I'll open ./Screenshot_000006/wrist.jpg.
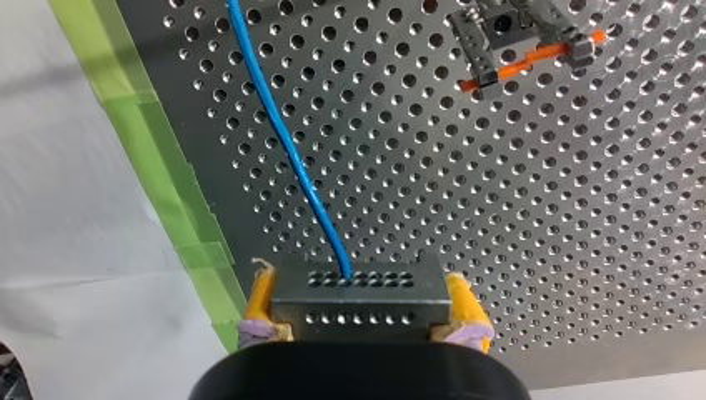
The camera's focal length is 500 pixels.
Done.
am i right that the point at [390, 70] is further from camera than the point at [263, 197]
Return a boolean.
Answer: false
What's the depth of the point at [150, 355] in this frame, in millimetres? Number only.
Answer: 498
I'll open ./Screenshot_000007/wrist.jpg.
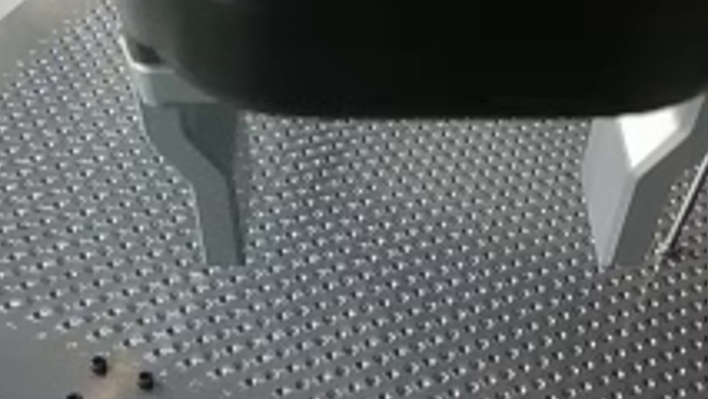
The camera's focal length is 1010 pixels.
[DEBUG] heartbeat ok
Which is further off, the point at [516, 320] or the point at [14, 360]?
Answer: point at [516, 320]
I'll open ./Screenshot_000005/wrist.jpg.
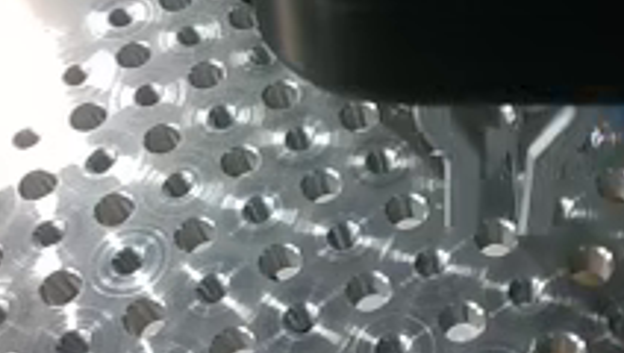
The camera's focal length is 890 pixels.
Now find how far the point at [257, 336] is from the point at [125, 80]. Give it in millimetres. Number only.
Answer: 78
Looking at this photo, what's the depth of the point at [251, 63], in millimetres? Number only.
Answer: 219
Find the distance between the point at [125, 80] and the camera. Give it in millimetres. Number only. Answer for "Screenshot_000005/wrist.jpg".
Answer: 223
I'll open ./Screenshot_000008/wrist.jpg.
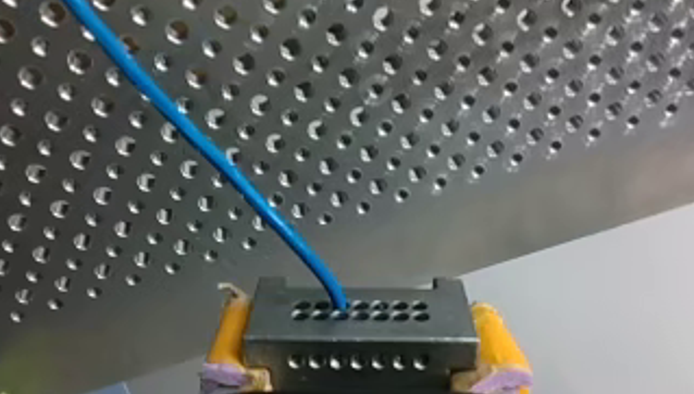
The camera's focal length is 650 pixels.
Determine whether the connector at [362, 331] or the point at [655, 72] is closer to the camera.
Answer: connector at [362, 331]
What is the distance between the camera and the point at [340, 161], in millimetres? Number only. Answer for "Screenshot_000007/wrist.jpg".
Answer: 801
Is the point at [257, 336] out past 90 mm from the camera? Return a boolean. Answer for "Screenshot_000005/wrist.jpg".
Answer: true
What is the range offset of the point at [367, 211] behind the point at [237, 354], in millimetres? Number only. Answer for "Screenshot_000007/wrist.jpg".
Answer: 129
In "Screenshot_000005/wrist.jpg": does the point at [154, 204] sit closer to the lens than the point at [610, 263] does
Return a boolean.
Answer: false
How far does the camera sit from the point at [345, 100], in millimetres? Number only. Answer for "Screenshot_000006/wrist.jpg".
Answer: 326
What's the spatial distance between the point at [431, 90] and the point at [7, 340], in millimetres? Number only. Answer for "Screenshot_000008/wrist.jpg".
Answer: 248
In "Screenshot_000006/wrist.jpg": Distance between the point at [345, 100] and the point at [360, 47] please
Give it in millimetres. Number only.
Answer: 36
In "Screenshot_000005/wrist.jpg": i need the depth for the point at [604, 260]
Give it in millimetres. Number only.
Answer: 173
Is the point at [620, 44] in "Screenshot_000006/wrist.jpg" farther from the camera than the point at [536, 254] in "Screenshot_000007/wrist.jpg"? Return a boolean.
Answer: false
